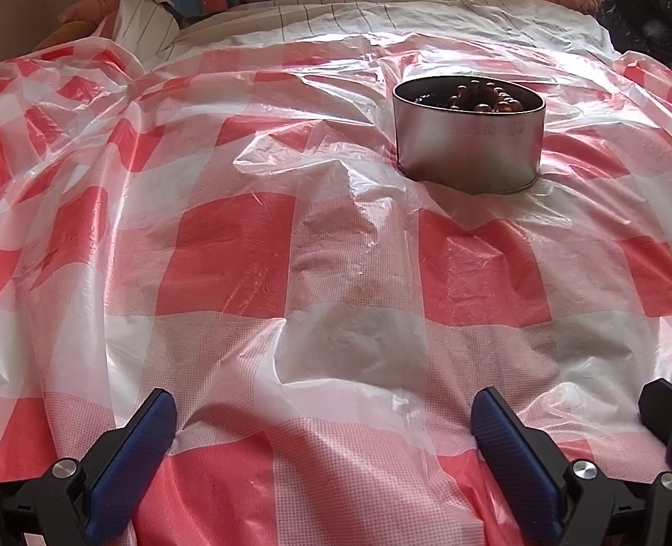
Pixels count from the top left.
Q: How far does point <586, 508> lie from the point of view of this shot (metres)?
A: Approximately 0.048 m
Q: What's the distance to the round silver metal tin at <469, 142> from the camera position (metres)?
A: Approximately 0.175 m
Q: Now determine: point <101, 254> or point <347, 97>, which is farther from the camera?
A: Point <347, 97>
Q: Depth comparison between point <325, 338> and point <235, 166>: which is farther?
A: Point <235, 166>
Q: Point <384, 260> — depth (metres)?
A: Approximately 0.142 m
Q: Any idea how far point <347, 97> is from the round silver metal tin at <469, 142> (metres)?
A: Approximately 0.117 m
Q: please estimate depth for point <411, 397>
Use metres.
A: Approximately 0.109 m
